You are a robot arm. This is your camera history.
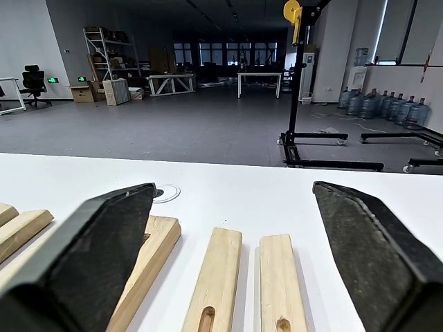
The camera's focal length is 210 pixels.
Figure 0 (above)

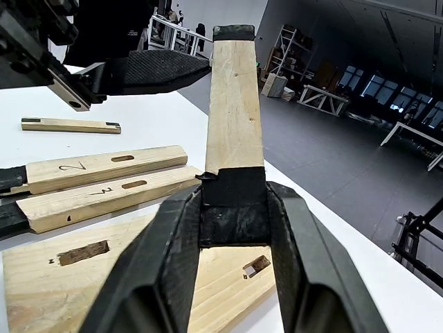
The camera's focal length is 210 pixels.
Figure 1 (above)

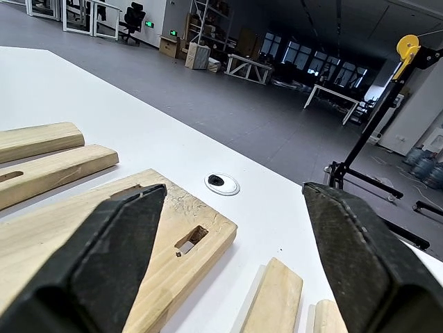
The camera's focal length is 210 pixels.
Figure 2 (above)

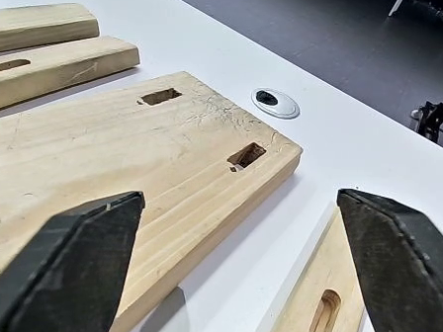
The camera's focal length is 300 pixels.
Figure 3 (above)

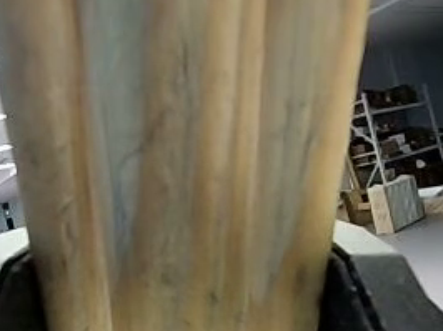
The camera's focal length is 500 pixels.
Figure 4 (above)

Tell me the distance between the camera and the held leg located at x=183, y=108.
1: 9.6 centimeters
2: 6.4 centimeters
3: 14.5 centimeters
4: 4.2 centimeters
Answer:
2
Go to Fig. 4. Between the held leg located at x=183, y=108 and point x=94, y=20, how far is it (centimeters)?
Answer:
1.5 centimeters.
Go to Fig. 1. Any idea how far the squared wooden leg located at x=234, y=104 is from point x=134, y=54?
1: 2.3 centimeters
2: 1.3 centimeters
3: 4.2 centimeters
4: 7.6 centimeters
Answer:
4
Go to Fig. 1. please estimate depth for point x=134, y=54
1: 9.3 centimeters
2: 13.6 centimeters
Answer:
2
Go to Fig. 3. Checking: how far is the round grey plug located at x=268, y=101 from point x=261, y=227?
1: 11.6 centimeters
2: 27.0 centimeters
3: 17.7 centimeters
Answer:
3
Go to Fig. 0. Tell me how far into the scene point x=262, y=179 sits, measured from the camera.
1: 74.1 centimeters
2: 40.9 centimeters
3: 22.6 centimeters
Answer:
2
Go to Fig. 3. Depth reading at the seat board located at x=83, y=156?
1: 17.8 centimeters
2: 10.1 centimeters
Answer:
1
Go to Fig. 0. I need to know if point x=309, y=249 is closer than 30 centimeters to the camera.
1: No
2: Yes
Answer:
2
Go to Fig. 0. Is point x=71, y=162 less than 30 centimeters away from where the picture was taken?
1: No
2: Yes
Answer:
1
